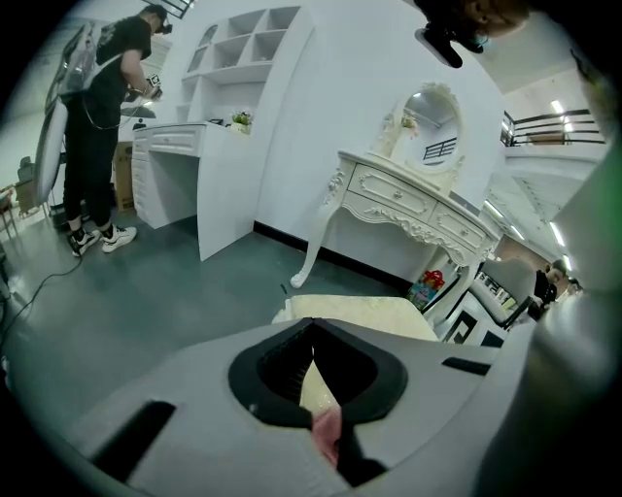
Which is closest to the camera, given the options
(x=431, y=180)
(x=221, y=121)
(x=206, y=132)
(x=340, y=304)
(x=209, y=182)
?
(x=340, y=304)

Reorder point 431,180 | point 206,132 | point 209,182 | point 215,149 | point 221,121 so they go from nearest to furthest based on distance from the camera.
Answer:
point 206,132 < point 215,149 < point 209,182 < point 431,180 < point 221,121

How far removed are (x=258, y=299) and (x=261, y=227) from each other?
0.721m

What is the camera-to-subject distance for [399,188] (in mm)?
523

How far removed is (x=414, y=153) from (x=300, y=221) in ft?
3.192

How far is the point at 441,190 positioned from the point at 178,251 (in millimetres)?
1678

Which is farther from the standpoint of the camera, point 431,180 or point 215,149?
point 431,180

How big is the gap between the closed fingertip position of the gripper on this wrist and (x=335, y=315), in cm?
15.8

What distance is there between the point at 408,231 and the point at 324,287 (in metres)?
0.604

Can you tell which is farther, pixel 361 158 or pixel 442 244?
pixel 442 244

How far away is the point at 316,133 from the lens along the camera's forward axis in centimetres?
86.9

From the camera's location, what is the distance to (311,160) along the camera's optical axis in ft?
3.138

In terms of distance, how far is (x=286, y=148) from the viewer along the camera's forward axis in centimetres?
95.1

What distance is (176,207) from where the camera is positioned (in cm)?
94.6

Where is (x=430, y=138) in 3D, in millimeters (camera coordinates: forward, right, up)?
(698, 811, 737)

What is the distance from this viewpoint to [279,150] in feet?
3.170

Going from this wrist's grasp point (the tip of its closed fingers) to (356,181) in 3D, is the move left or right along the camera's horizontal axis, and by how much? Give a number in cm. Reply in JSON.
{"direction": "right", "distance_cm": 18.0}

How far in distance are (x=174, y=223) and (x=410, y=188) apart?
5.315ft

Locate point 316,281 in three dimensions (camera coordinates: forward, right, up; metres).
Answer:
(0.981, 0.038, -0.237)

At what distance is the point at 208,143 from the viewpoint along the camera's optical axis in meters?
0.506

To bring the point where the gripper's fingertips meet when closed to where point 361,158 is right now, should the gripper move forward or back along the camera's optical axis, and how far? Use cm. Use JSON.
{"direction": "forward", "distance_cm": 40.1}

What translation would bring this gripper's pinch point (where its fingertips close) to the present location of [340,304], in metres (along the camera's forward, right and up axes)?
(0.167, 0.051, -0.062)

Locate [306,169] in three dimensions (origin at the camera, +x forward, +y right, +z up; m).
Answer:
(0.989, -0.030, 0.556)

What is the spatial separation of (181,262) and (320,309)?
0.911m

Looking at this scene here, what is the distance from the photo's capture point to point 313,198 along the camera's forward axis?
106.8cm

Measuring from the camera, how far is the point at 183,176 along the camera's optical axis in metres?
0.879

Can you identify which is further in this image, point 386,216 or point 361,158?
point 386,216
